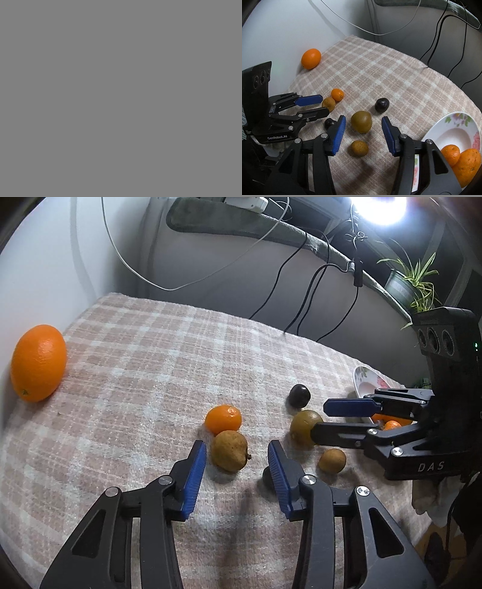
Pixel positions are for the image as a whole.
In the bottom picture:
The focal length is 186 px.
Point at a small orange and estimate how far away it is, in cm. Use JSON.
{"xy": [223, 418], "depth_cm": 14.0}
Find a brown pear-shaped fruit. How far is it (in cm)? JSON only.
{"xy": [229, 451], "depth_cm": 12.2}
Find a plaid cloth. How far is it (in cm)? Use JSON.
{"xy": [151, 378], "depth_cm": 15.9}
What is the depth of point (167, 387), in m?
0.159
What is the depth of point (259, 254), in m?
0.304
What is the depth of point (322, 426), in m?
0.133
